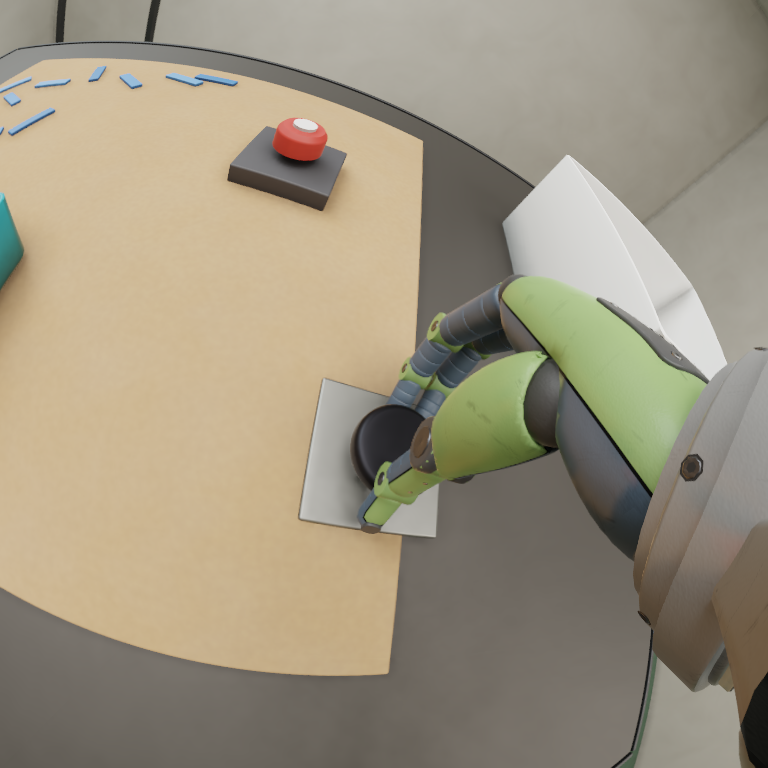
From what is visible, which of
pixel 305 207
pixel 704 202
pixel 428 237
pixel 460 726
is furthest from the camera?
pixel 704 202

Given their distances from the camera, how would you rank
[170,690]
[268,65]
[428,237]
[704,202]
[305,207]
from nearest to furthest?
[170,690] < [305,207] < [428,237] < [268,65] < [704,202]

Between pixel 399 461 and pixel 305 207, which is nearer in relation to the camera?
pixel 399 461

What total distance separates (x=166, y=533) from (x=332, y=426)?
109 mm

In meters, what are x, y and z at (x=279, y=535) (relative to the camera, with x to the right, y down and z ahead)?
(-0.054, 0.078, 0.162)

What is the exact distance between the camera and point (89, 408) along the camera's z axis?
13.9cm

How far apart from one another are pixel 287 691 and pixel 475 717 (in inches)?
5.48

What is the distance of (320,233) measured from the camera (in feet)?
0.847

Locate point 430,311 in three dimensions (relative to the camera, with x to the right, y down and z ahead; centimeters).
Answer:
(3.9, -6.1, 29.0)

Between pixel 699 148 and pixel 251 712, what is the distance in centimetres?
343.4

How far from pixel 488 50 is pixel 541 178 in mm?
1065

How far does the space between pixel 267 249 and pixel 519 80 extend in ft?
7.939

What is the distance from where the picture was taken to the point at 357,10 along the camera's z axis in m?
1.199

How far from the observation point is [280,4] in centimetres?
112.7

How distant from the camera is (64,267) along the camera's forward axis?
0.503ft

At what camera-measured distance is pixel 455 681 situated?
170 mm

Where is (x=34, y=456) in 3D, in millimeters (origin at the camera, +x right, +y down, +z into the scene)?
(-182, 38, 114)

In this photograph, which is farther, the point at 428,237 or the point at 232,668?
the point at 428,237

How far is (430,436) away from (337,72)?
2.519 m

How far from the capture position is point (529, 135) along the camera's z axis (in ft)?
6.067

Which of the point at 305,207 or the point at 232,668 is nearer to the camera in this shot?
the point at 232,668

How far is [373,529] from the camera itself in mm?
165

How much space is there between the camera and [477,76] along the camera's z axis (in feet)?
5.051
